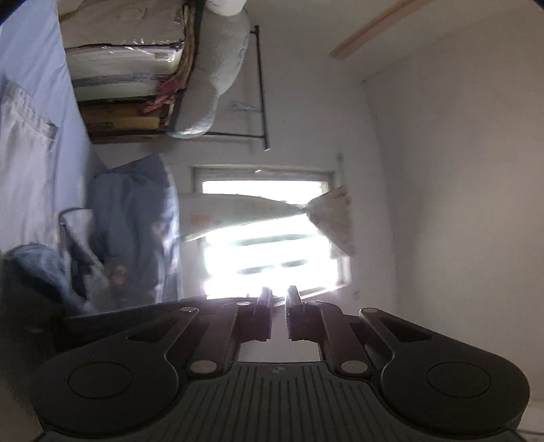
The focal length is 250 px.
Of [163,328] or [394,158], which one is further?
[394,158]

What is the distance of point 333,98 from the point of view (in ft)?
6.607

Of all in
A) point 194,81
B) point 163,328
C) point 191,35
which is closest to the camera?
point 163,328

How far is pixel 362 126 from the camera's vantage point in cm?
219.9

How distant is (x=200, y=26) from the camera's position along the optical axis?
692mm

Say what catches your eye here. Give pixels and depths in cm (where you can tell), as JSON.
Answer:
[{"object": "pale garment", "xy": [23, 153]}, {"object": "blue bedsheet", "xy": [37, 47]}, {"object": "bright window", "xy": [268, 238]}, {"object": "tied curtain", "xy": [326, 217], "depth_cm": 182.5}]

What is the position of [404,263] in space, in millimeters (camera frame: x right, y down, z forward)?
(1137, 267, 2133)

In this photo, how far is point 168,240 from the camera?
827mm

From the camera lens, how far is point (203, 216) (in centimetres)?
130.6

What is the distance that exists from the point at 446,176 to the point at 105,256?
223.3 cm

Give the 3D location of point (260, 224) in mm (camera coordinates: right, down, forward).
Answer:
(-131, -62, 1642)

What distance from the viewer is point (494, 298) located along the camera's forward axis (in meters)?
1.362

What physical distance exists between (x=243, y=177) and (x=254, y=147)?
21.7 centimetres

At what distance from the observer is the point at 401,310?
85.29 inches

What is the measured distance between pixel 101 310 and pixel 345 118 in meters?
2.257

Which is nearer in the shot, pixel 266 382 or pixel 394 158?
pixel 266 382

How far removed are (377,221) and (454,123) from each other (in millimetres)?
1129

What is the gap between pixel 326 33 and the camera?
5.162ft
